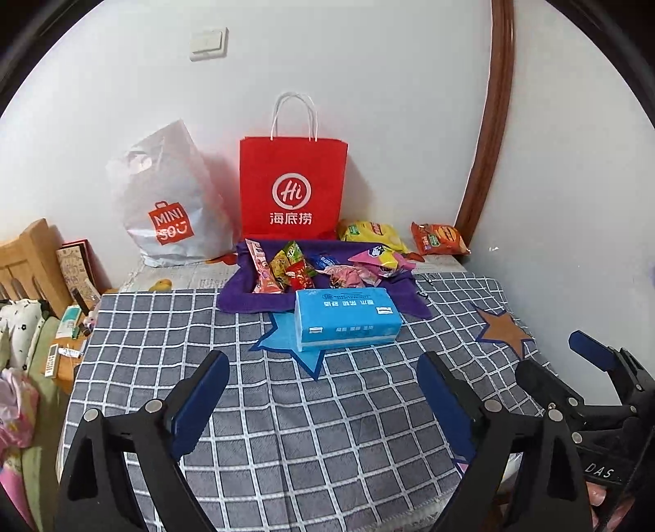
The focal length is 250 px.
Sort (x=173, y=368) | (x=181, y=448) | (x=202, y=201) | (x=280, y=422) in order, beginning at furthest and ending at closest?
(x=202, y=201)
(x=173, y=368)
(x=280, y=422)
(x=181, y=448)

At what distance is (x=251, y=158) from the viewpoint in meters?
0.460

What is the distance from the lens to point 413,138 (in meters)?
0.578

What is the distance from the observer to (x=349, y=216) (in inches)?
27.62

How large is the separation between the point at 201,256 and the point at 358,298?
1.230ft

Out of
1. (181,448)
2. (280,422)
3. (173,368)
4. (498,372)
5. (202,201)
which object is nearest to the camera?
(181,448)

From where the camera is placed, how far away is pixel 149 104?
14.93 inches

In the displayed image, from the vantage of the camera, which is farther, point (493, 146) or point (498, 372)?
point (493, 146)

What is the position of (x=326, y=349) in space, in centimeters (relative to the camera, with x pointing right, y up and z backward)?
(0.5, -10.1, -38.4)

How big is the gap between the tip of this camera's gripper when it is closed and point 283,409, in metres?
0.206

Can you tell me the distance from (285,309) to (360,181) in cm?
41.9

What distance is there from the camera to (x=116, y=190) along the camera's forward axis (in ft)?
1.231

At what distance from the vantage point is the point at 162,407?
0.214ft

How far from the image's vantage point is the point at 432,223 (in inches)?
30.17

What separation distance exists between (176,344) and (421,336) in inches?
16.47

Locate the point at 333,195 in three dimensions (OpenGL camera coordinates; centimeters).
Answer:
(2.3, 20.0, -54.4)

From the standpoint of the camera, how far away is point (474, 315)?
47.6cm

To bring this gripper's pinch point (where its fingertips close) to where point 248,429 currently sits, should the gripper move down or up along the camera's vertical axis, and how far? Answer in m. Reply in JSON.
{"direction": "down", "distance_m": 0.139}

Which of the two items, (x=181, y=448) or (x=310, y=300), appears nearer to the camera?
(x=181, y=448)

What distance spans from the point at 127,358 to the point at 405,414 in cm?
42.5

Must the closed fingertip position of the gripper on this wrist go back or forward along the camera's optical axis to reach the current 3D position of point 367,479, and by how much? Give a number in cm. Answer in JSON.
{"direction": "forward", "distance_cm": 9.2}

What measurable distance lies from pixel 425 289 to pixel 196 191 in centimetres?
53.1

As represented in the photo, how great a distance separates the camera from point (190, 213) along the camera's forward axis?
0.459 m

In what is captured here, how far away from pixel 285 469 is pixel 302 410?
8.2cm

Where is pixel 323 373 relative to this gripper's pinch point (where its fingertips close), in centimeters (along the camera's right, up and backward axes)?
(0.1, -9.3, -21.6)

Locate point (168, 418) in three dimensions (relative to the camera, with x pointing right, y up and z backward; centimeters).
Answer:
(-5.0, -4.4, -6.2)

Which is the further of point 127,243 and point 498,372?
point 127,243
